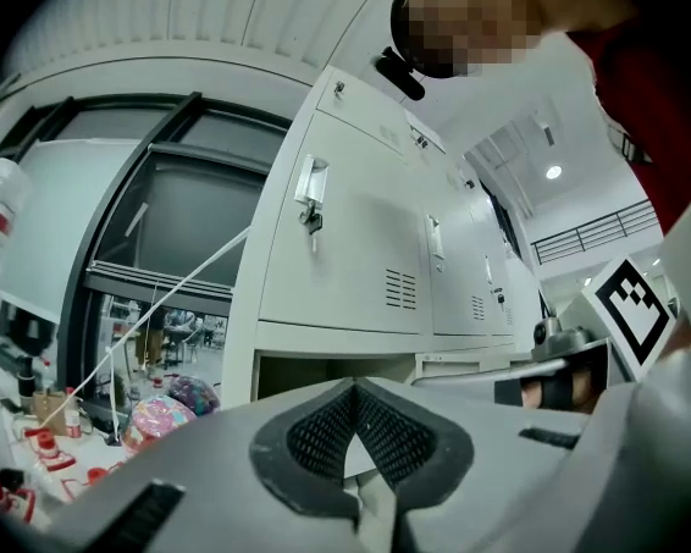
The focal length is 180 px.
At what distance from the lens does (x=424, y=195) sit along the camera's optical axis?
0.426m

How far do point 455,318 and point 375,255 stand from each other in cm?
23.7

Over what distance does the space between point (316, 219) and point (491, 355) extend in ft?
1.006

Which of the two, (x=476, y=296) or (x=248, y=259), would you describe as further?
(x=476, y=296)

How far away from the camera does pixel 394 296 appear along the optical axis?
0.938 ft

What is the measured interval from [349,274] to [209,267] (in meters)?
0.856

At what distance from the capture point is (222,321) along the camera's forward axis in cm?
83.5

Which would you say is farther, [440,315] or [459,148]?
[459,148]

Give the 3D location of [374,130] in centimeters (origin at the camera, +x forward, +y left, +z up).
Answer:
(41.7, -7.3, 38.9)

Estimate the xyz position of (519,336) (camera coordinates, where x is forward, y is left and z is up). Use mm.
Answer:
(559, -713, -235)

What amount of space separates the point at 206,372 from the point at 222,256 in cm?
67.2

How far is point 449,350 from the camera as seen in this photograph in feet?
1.049

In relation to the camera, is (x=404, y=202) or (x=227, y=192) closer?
(x=404, y=202)

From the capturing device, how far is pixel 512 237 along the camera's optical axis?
4.147 metres

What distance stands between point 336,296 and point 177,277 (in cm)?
87.3

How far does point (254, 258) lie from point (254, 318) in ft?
0.223

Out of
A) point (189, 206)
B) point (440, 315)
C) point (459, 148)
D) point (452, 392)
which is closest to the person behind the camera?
point (452, 392)

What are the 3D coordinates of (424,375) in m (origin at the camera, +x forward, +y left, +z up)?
(0.269, -0.132, -0.165)

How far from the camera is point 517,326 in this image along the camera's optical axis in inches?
22.65

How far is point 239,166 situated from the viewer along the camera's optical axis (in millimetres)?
959

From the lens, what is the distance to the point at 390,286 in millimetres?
286

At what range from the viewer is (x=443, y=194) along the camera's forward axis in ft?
1.624

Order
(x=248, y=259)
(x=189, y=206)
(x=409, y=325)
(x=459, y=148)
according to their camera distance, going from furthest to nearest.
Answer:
(x=459, y=148) → (x=189, y=206) → (x=409, y=325) → (x=248, y=259)
